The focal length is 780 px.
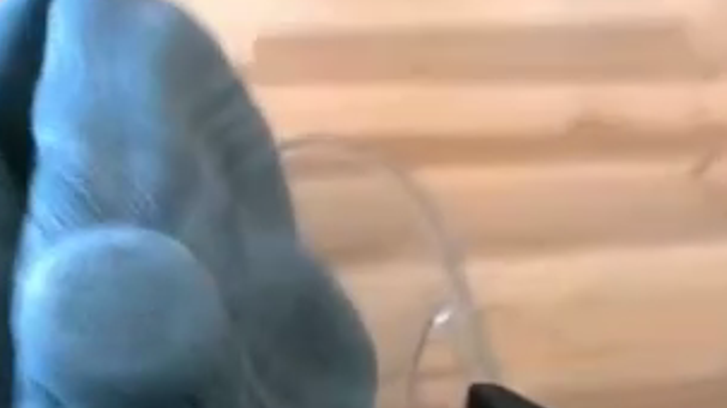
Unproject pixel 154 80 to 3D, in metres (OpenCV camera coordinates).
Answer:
(-0.028, -0.017, 0.104)

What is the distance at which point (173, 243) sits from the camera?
8.2 centimetres

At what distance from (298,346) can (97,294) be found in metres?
0.04

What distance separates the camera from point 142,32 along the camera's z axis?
0.11 m

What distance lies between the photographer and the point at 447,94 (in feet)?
1.19

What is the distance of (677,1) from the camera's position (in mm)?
439

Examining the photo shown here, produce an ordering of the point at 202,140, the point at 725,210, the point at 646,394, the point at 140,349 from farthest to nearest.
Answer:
the point at 725,210
the point at 646,394
the point at 202,140
the point at 140,349

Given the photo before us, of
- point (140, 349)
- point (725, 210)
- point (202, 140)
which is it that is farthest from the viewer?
point (725, 210)

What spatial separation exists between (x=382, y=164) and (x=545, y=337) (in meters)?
0.10

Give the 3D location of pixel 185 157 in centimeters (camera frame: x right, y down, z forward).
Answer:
(-2.3, -0.6, 9.8)

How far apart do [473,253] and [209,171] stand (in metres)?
0.23

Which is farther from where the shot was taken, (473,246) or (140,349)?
(473,246)

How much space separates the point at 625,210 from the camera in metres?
0.36

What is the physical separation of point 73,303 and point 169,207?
1.9 cm

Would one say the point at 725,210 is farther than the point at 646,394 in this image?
Yes

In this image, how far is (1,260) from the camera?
105 mm

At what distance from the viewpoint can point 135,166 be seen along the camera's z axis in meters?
0.09

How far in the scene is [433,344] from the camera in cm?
30.3

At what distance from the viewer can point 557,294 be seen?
0.33 m

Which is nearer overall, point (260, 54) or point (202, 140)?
point (202, 140)

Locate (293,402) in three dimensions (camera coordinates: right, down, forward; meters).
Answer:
(-0.010, 0.028, 0.109)

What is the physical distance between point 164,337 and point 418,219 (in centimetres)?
25.7

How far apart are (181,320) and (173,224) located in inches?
0.62
